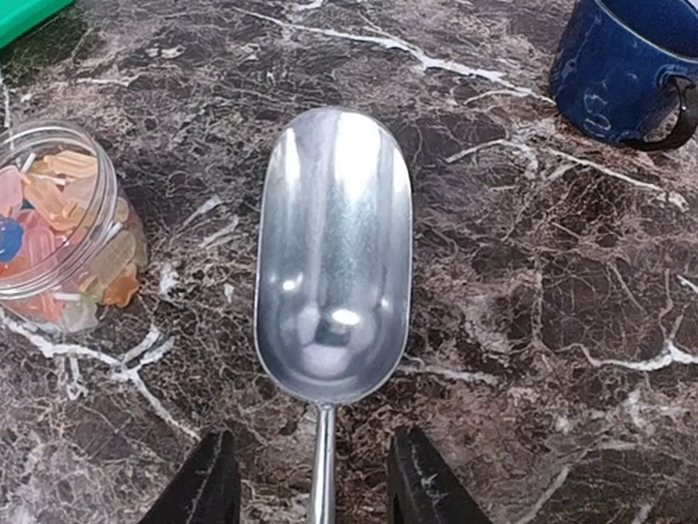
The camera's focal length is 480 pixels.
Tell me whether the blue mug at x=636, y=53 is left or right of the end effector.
right

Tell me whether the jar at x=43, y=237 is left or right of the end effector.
left

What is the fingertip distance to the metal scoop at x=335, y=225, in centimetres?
approximately 9 cm

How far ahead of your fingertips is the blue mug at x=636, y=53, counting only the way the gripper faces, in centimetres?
approximately 15 cm

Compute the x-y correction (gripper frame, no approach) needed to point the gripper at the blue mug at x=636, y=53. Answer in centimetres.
right: 17 cm, up: 7 cm

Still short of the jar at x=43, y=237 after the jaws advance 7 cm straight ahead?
yes

